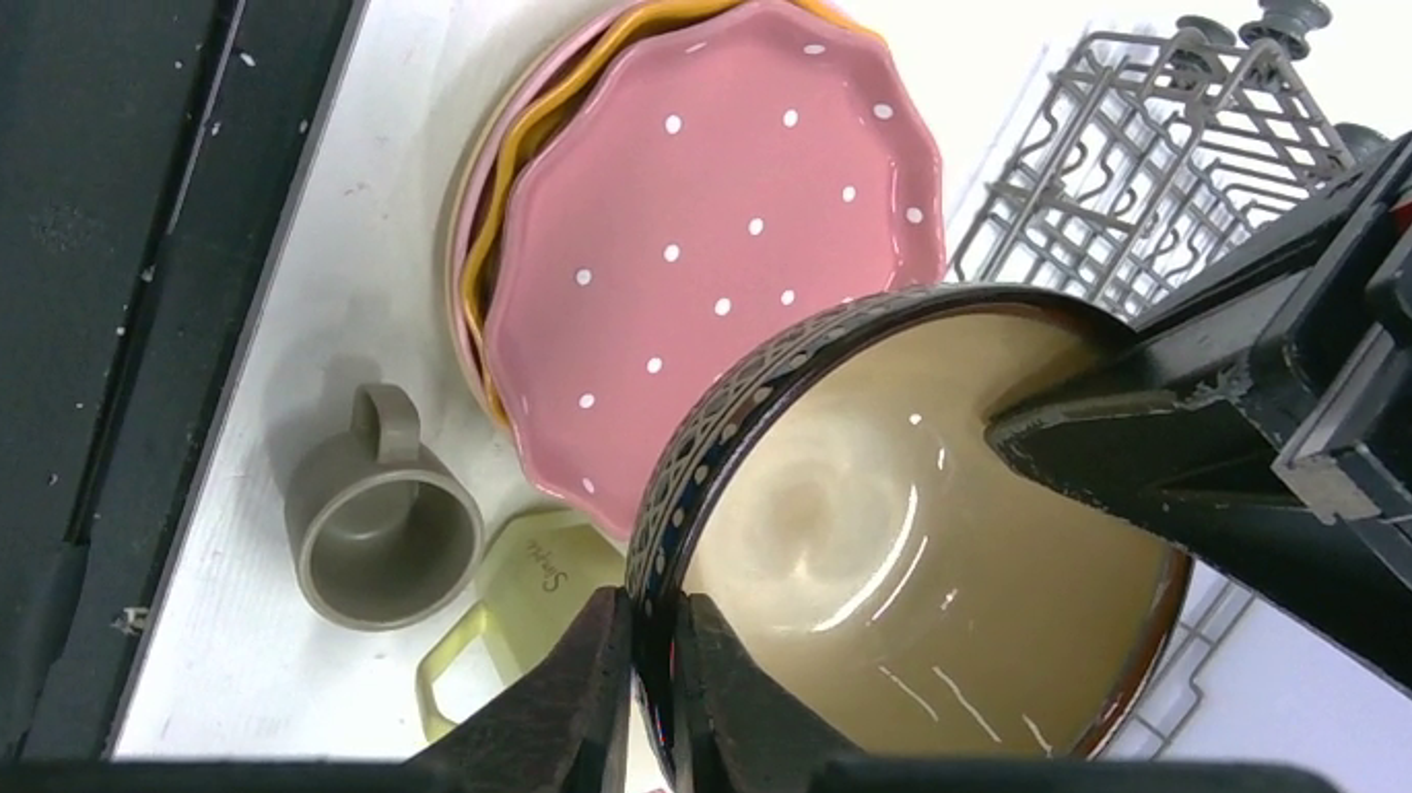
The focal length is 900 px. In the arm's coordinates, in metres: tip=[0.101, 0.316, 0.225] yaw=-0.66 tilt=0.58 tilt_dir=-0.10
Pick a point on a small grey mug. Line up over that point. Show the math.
Small grey mug: pixel (386, 530)
Going straight down, the gripper lands at: (350, 246)
Offset right in the image ~ -0.010 m, after correcting for the viewing angle (in raw pixels, the point is right of the landing spot)
Offset up in the image ~ -0.108 m
Image right, in the arm's axes = (cos(yaw), sin(yaw)) = (cos(-0.66), sin(-0.66)) = (0.790, -0.613)
Image up, in the arm's axes = (-sin(yaw), cos(yaw)) = (0.613, 0.790)
Move = offset right * image right + offset up * image up = -0.010 * (0.790, -0.613) + (-0.108) * (0.613, 0.790) = (-0.074, -0.079) m
New position = tip + move = (0.101, 0.316) + (-0.074, -0.079) = (0.027, 0.237) m
Distance to move = sqrt((-0.074)**2 + (-0.079)**2) = 0.108 m
Lined up to begin with (within 0.02 m)? 0.108 >= 0.02, so no
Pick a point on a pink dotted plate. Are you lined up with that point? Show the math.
Pink dotted plate: pixel (726, 204)
Going straight down, the gripper lands at: (350, 246)
Offset right in the image ~ 0.122 m
Offset up in the image ~ 0.009 m
Image right, in the arm's axes = (cos(yaw), sin(yaw)) = (cos(-0.66), sin(-0.66)) = (0.790, -0.613)
Image up, in the arm's axes = (-sin(yaw), cos(yaw)) = (0.613, 0.790)
Move = offset right * image right + offset up * image up = 0.122 * (0.790, -0.613) + 0.009 * (0.613, 0.790) = (0.102, -0.068) m
New position = tip + move = (0.101, 0.316) + (0.102, -0.068) = (0.203, 0.248) m
Distance to move = sqrt(0.102**2 + (-0.068)**2) = 0.123 m
Lined up (within 0.02 m)? 0.123 >= 0.02, so no
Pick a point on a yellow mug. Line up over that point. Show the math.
Yellow mug: pixel (549, 561)
Going straight down, the gripper lands at: (350, 246)
Offset right in the image ~ 0.046 m
Offset up in the image ~ -0.124 m
Image right, in the arm's axes = (cos(yaw), sin(yaw)) = (cos(-0.66), sin(-0.66)) = (0.790, -0.613)
Image up, in the arm's axes = (-sin(yaw), cos(yaw)) = (0.613, 0.790)
Move = offset right * image right + offset up * image up = 0.046 * (0.790, -0.613) + (-0.124) * (0.613, 0.790) = (-0.040, -0.126) m
New position = tip + move = (0.101, 0.316) + (-0.040, -0.126) = (0.061, 0.190) m
Distance to move = sqrt((-0.040)**2 + (-0.126)**2) = 0.132 m
Lined up to begin with (within 0.02 m)? 0.132 >= 0.02, so no
